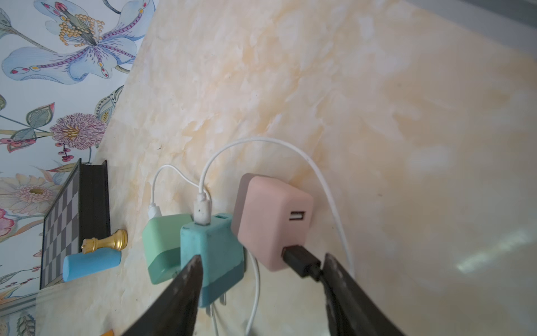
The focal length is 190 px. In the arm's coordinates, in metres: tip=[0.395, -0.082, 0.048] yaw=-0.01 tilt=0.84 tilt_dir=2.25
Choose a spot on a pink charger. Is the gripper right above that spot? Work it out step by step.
Pink charger: pixel (273, 221)
Spot straight below the gripper: (266, 267)
Offset right in the picture ≈ 0.005 m
Offset up in the picture ≈ 0.022 m
Picture right, in the arm's axes = (cos(yaw), sin(yaw)) = (cos(-0.01), sin(-0.01)) = (1.000, -0.010)
Picture up, in the arm's axes = (-sin(yaw), cos(yaw)) = (0.010, 1.000)
Move = offset right × picture right + offset up × picture up = 0.005 × (1.000, -0.010) + 0.022 × (0.010, 1.000) = (0.005, 0.022) m
Target = tip + move = (0.395, -0.082) + (0.005, 0.022) = (0.400, -0.060) m
Length of the move = √(0.005² + 0.022²) = 0.023 m
Lined up (within 0.02 m)? 0.023 ≥ 0.02, so no
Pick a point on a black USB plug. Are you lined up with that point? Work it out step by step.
Black USB plug: pixel (301, 258)
Spot straight below the gripper: (266, 267)
Offset right in the picture ≈ 0.019 m
Offset up in the picture ≈ 0.007 m
Picture right, in the arm's axes = (cos(yaw), sin(yaw)) = (cos(-0.01), sin(-0.01)) = (1.000, -0.010)
Picture up, in the arm's axes = (-sin(yaw), cos(yaw)) = (0.010, 1.000)
Move = offset right × picture right + offset up × picture up = 0.019 × (1.000, -0.010) + 0.007 × (0.010, 1.000) = (0.019, 0.007) m
Target = tip + move = (0.395, -0.082) + (0.019, 0.007) = (0.414, -0.075) m
Length of the move = √(0.019² + 0.007²) = 0.02025 m
Lined up (within 0.02 m)? 0.02025 ≥ 0.02, so no
